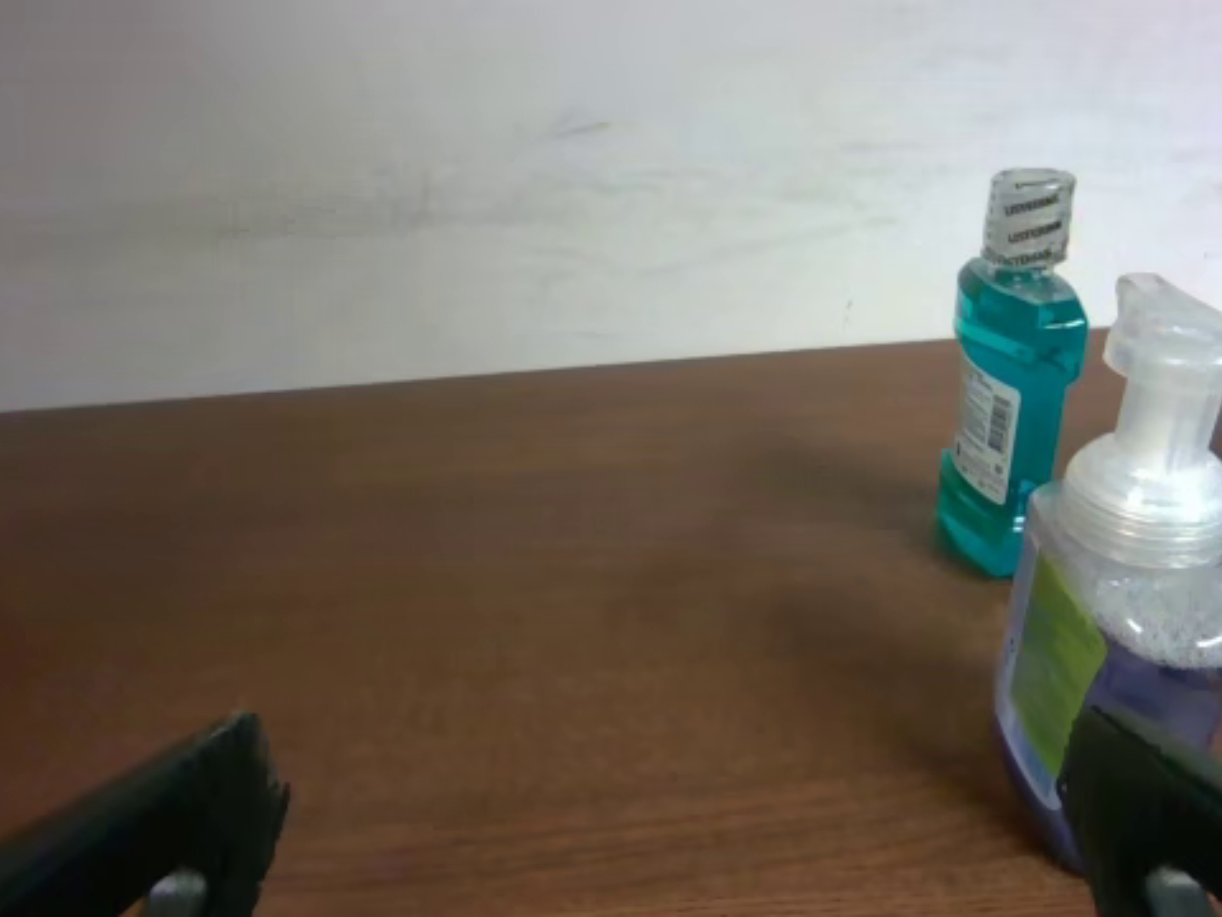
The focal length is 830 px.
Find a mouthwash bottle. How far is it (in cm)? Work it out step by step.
Location: (1019, 314)
Opposite edges: (997, 574), (1036, 169)
Size in the image = √((1036 - 997)² + (574 - 169)²) = 407 px
True size ≈ 17.7 cm
Depth = focal length · true size / size in the image = 830 · 17.7 / 407 = 36.1 cm
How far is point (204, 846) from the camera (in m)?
0.081
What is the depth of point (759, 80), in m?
0.543
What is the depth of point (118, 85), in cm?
52.7
